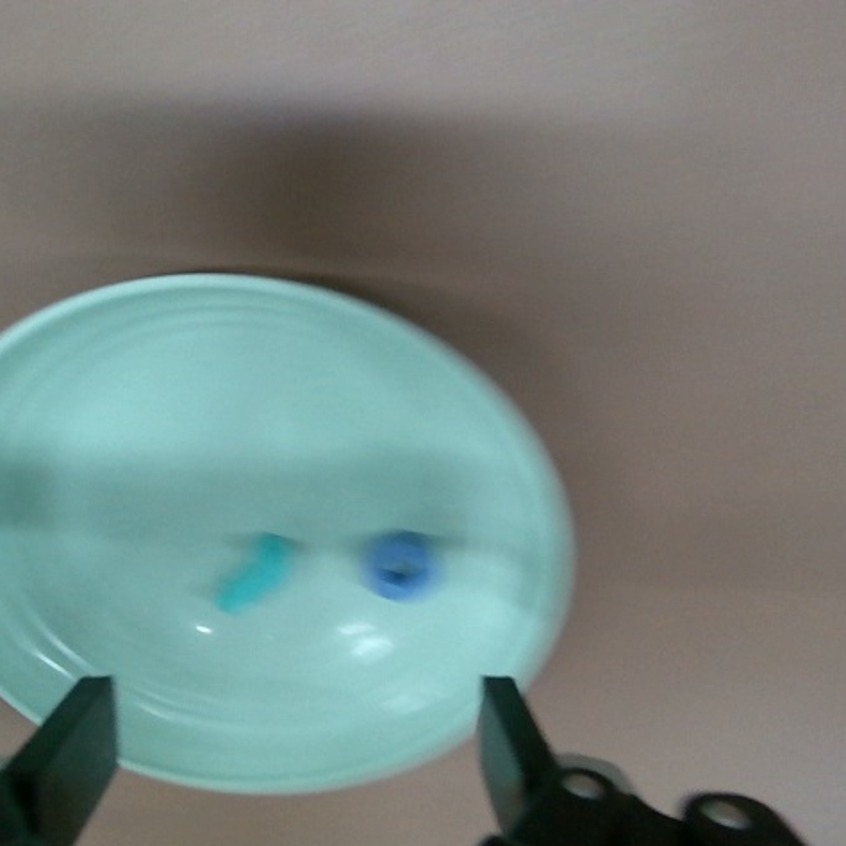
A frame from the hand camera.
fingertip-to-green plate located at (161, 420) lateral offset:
0.05 metres left
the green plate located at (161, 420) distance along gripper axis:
0.05 metres
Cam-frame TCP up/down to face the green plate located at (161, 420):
up
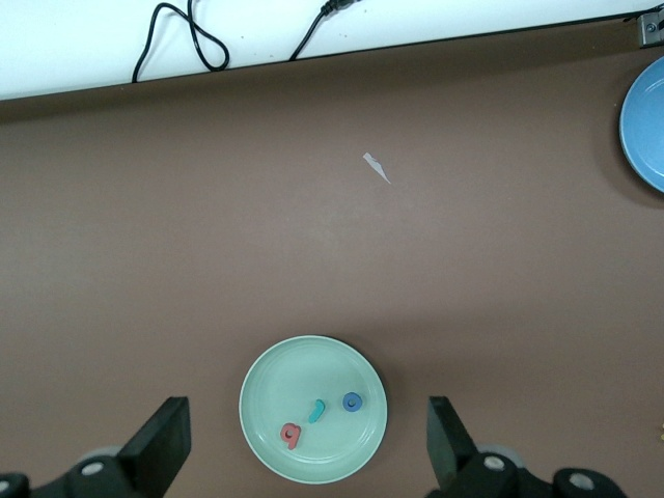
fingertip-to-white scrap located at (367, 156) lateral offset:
0.05 metres right
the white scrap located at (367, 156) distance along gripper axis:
0.40 metres
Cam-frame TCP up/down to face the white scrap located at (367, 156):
up
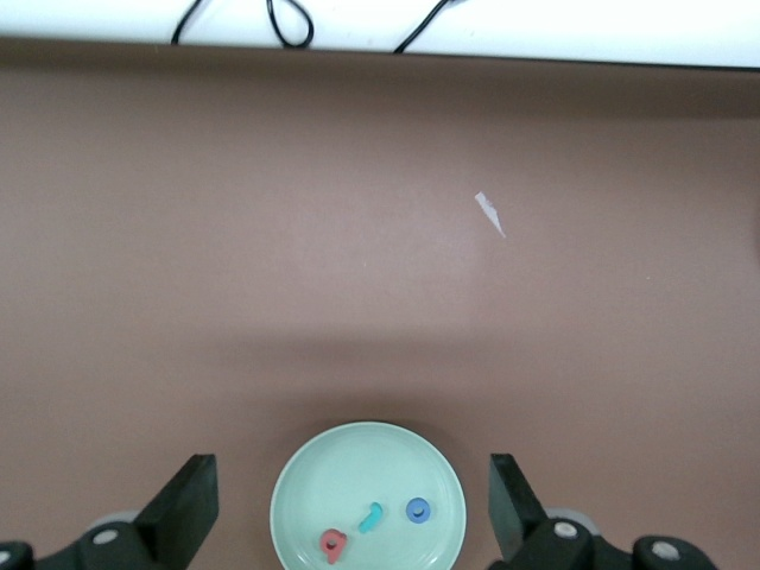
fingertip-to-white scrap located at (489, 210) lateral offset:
0.12 metres right
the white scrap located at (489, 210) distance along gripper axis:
0.33 metres
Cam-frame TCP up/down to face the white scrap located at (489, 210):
up
